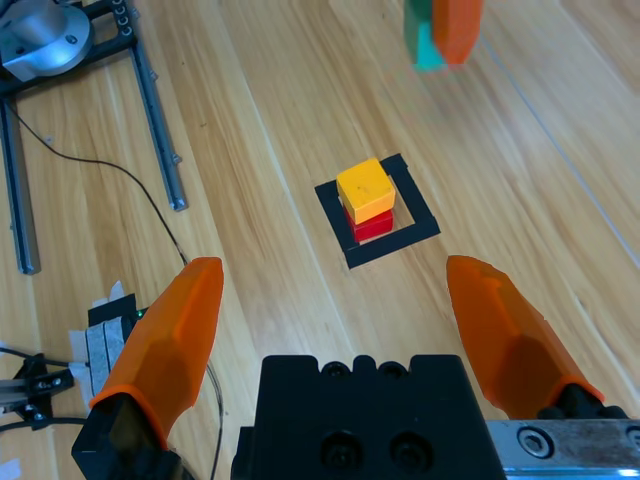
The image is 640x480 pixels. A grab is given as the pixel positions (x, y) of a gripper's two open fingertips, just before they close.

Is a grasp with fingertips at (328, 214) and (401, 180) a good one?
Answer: Yes

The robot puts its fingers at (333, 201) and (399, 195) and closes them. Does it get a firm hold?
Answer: Yes

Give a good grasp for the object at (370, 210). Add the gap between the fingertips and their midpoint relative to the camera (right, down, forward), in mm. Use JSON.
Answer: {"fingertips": [[336, 213], [396, 186]], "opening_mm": 62, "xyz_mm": [44, -46, 372]}

